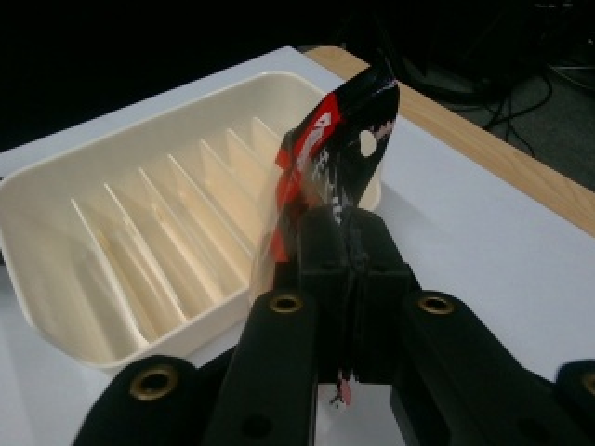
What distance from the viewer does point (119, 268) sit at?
315 mm

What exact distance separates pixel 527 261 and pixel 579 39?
78.68 inches

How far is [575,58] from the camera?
1794 millimetres

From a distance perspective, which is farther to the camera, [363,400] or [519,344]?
[519,344]

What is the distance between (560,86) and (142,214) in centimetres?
187.9

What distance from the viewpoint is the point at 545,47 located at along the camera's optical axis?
1618mm

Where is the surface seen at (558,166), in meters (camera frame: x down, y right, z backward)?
(-0.189, 0.870, -1.339)

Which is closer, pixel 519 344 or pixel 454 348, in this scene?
pixel 454 348

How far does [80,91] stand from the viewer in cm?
119.7

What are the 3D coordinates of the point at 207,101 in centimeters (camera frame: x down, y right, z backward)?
(-9.5, -7.0, -31.3)

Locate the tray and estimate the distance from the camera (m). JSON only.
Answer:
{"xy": [52, 196], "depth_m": 0.280}

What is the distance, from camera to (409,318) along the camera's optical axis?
7.0cm

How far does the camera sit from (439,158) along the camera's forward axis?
15.75 inches

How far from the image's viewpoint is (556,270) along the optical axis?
31.3 cm

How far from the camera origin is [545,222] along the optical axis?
34.5cm

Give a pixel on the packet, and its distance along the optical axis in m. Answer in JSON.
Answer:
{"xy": [331, 158], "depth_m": 0.114}

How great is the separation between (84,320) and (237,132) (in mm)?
186

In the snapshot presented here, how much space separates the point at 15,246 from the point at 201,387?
0.234 meters

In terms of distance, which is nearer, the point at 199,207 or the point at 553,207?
the point at 199,207
